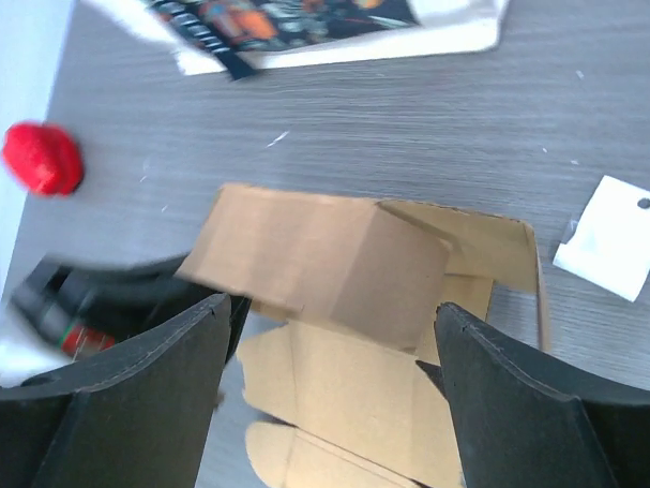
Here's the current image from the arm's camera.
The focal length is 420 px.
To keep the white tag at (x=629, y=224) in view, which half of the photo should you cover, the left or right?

left

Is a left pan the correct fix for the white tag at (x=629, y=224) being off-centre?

no

